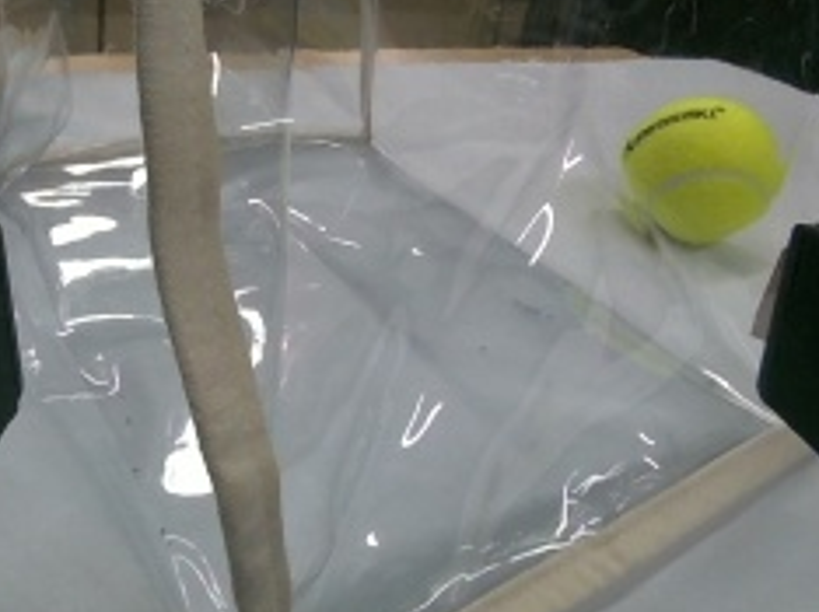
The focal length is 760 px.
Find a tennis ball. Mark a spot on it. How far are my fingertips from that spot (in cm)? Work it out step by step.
Where the fingertips would meet: pixel (376, 251), depth ≈ 11.2 cm
Tennis ball: pixel (701, 159), depth ≈ 33.3 cm
Forward = object depth − fingertip depth = 33.3 − 11.2 = 22.1 cm
Right of the fingertips ≈ 16.3 cm
Down from the fingertips ≈ -3.7 cm
Total distance = √(forward² + right² + down²) = √(22.1² + 16.3² + (-3.7)²) = 27.7 cm
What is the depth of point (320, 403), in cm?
22.2
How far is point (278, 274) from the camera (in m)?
0.28
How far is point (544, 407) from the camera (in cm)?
23.7
